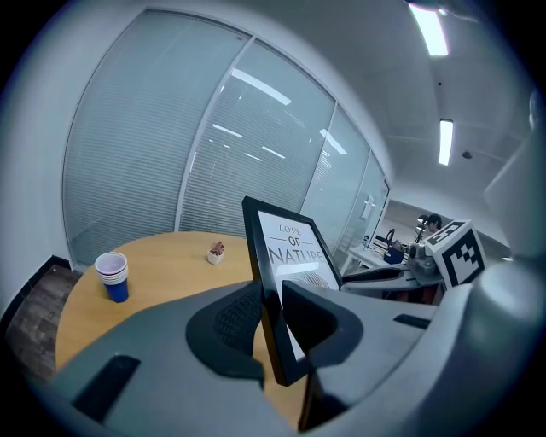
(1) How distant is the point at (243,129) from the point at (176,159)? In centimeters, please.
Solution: About 53.8 cm.
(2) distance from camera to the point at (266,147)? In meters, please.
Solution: About 0.992 m.
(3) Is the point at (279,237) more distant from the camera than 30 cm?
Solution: No.
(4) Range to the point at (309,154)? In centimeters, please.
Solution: About 121.5 cm.
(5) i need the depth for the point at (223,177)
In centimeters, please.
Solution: About 92.4 cm.
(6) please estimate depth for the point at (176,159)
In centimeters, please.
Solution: About 71.5 cm.
